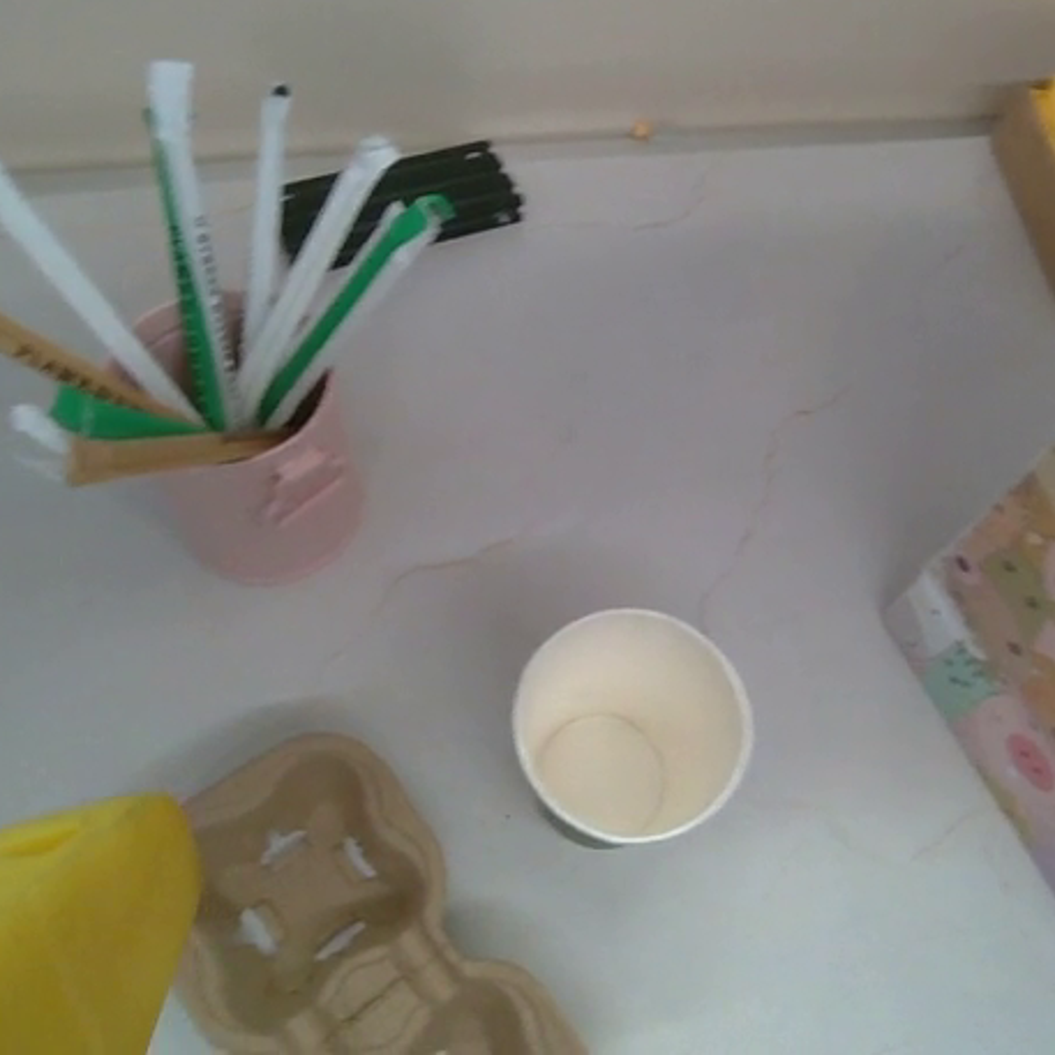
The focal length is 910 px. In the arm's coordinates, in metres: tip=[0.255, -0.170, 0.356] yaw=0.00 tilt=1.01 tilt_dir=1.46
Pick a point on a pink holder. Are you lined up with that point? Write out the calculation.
Pink holder: pixel (262, 488)
Where the gripper would land if lowered straight down: (511, 992)
Error right in the picture ≈ -0.117 m
Error up in the picture ≈ 0.180 m
Picture right, in the arm's axes = (cos(yaw), sin(yaw)) = (cos(0.00), sin(0.00)) = (1.000, 0.000)
Picture up, in the arm's axes = (-sin(yaw), cos(yaw)) = (0.000, 1.000)
Move = error right · picture right + error up · picture up = -0.117 · (1.000, 0.000) + 0.180 · (0.000, 1.000) = (-0.117, 0.180) m
New position = tip + move = (0.255, -0.170) + (-0.117, 0.180) = (0.138, 0.010) m
Distance to move = √((-0.117)² + 0.180²) = 0.215 m
Lined up (within 0.02 m)? 0.215 ≥ 0.02, so no
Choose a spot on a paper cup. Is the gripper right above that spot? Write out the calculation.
Paper cup: pixel (631, 728)
Where the gripper would land if lowered straight down: (511, 992)
Error right in the picture ≈ 0.052 m
Error up in the picture ≈ 0.115 m
Picture right, in the arm's axes = (cos(yaw), sin(yaw)) = (cos(0.00), sin(0.00)) = (1.000, 0.000)
Picture up, in the arm's axes = (-sin(yaw), cos(yaw)) = (0.000, 1.000)
Move = error right · picture right + error up · picture up = 0.052 · (1.000, 0.000) + 0.115 · (0.000, 1.000) = (0.052, 0.115) m
New position = tip + move = (0.255, -0.170) + (0.052, 0.115) = (0.307, -0.055) m
Distance to move = √(0.052² + 0.115²) = 0.126 m
Lined up (within 0.02 m)? 0.126 ≥ 0.02, so no
